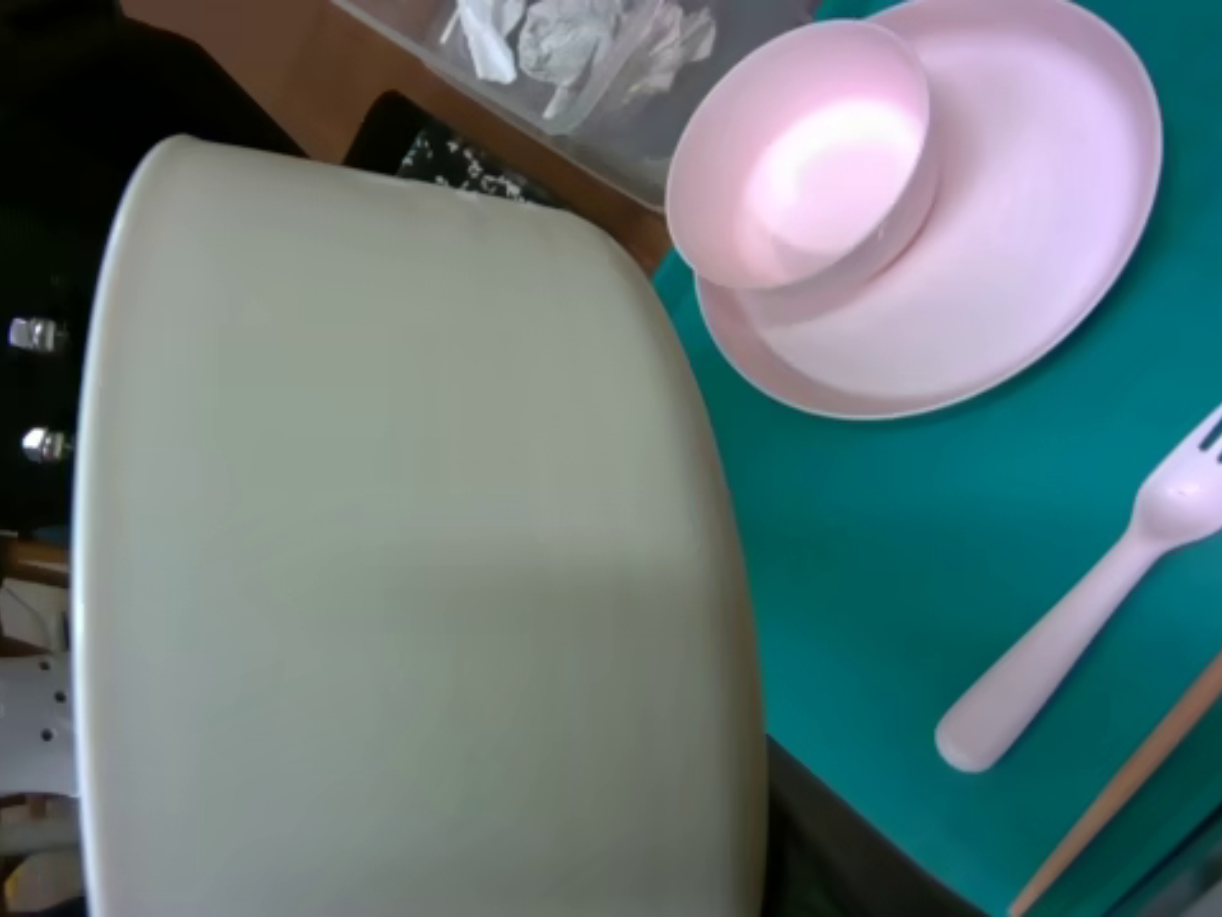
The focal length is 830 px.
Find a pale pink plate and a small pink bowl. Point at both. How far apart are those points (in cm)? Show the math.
Pale pink plate: at (1011, 266), depth ≈ 32.0 cm
Small pink bowl: at (800, 174), depth ≈ 38.9 cm
Offset in the image plane ≈ 8.4 cm
Depth offset = 38.9 − 32.0 = 6.9 cm
Distance = √(offset in the image plane² + depth offset²) = √(8.4² + 6.9²) = 10.9 cm
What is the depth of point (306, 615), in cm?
6.4
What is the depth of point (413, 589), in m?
0.066
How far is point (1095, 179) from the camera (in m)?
0.303
